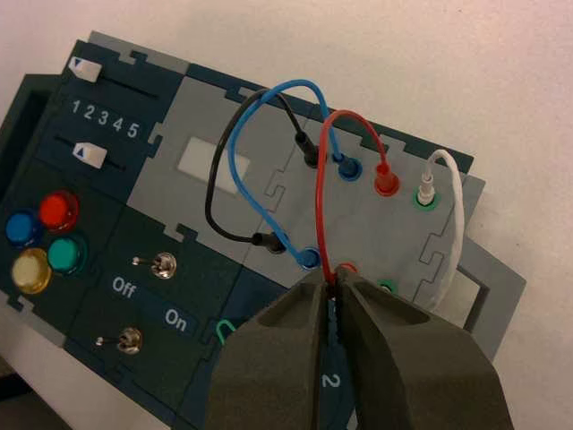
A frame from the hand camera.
- What's the depth of the toggle switches at (x=163, y=264) in this frame?
A: 0.42 m B: 0.25 m
- B
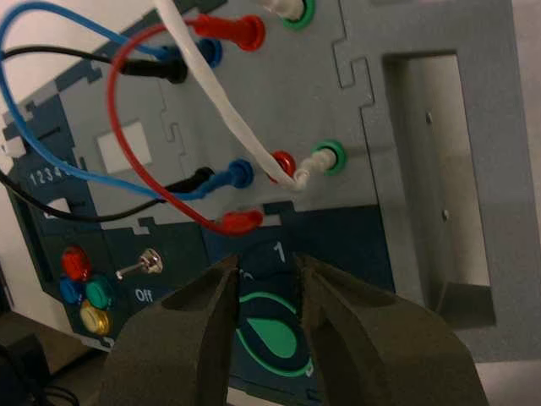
- What's the depth of the knob at (x=272, y=337) in this frame?
A: 0.27 m B: 0.16 m
- B
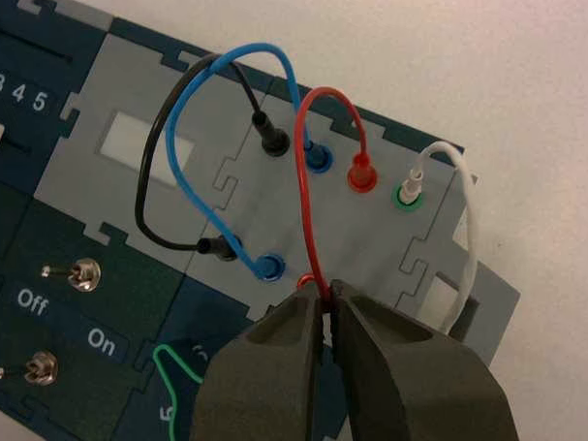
- What's the depth of the spot at (x=198, y=165) in this frame?
A: 0.41 m B: 0.21 m
- B
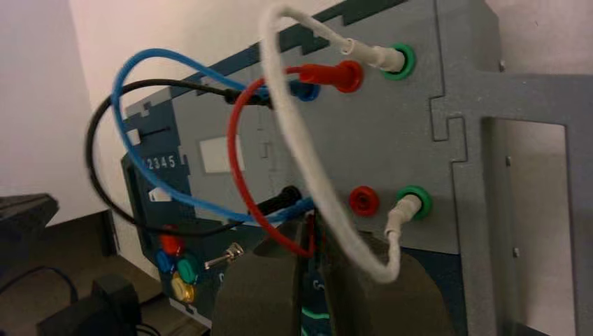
- What's the depth of the spot at (x=533, y=236) in this frame?
A: 0.07 m B: 0.16 m C: 0.04 m D: 0.10 m
- B
